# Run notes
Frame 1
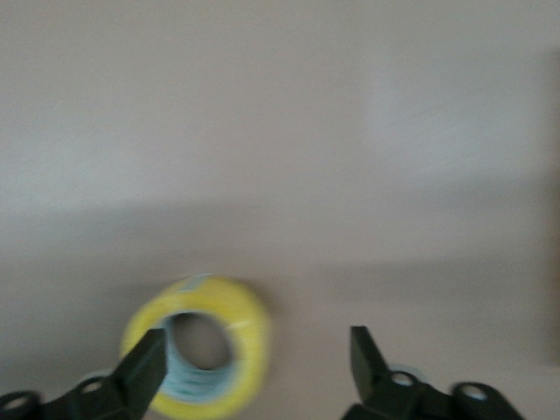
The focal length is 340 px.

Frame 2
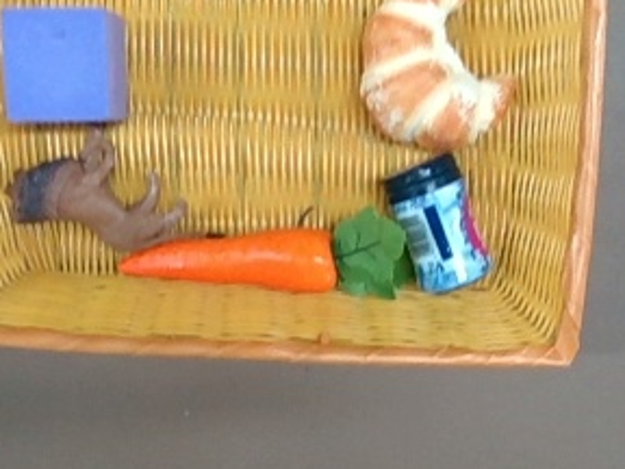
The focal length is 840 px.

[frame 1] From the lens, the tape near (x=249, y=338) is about 11 inches away.
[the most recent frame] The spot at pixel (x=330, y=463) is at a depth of 23 inches.
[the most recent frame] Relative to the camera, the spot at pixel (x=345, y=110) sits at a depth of 21 inches.
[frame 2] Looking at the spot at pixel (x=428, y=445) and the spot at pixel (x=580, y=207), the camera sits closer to the spot at pixel (x=580, y=207).
